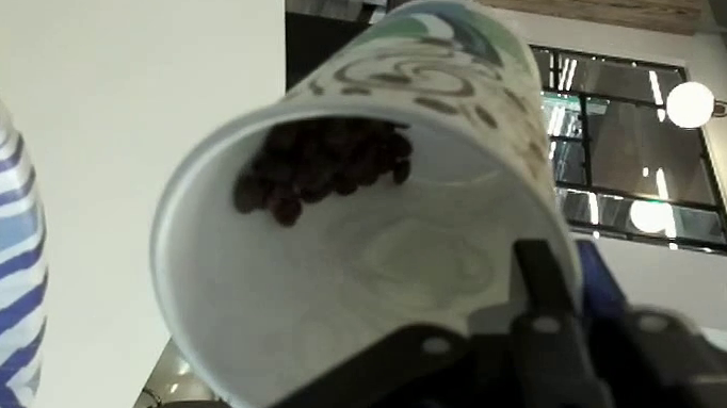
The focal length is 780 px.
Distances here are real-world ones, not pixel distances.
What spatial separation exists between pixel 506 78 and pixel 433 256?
0.175ft

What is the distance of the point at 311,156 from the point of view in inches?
7.54

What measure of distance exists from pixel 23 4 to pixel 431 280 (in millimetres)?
219

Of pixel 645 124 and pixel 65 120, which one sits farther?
pixel 645 124

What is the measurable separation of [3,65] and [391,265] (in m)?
0.199

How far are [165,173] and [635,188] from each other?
15.090 feet

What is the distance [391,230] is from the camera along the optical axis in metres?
0.215

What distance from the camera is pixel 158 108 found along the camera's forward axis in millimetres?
477

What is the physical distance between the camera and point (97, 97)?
39.9 cm

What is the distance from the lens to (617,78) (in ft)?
17.559

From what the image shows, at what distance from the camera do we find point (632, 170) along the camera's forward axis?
4826mm

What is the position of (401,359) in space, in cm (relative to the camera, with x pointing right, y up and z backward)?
(0.6, -2.3, -11.5)

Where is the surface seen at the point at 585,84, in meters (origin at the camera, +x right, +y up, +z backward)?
(1.534, 0.824, -5.317)

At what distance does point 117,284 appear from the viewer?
46.1cm

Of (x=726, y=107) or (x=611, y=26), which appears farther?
(x=611, y=26)

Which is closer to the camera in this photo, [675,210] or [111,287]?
[111,287]

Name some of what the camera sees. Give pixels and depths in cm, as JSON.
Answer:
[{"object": "cup", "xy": [392, 249], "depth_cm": 21.2}]

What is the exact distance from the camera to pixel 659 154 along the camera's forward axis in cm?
489.6
